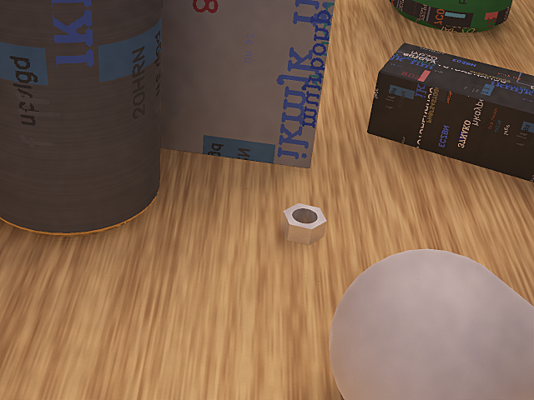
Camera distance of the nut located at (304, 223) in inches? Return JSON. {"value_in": 12.0}
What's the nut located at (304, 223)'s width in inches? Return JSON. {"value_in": 0.7}
